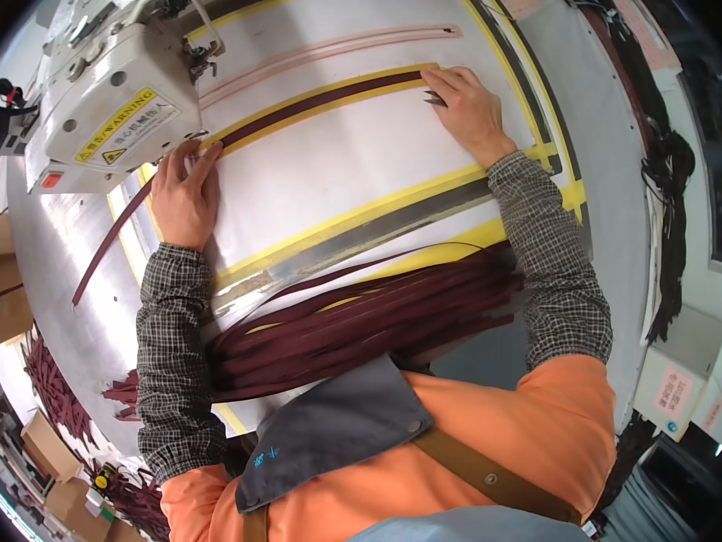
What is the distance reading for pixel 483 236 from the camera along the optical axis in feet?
1.347

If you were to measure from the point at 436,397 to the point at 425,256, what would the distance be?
211mm

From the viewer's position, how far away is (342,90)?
1.068 ft

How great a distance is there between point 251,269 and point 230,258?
0.034m

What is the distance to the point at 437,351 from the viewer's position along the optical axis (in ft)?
1.435

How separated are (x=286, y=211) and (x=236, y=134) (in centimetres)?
13.4

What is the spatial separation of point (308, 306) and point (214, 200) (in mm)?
197

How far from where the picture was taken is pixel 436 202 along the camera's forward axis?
39.3 centimetres

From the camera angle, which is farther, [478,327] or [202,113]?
[478,327]

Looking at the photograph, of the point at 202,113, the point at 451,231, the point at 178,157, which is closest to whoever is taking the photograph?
the point at 178,157

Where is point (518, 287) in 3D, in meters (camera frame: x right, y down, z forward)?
(0.273, 0.027, 0.426)

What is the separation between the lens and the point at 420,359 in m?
0.429

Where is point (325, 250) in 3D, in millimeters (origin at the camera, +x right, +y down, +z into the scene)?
(-48, -28, 377)

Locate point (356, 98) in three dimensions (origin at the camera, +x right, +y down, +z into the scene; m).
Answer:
(-0.006, -0.240, 0.329)

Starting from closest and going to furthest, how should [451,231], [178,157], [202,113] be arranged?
[178,157], [202,113], [451,231]

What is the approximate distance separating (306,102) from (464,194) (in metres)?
0.270

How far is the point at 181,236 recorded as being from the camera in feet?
0.953

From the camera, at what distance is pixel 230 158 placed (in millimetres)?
322

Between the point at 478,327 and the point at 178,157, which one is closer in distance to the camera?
the point at 178,157

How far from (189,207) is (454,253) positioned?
375 millimetres

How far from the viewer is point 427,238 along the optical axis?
1.321ft

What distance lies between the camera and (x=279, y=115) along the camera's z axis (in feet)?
1.052
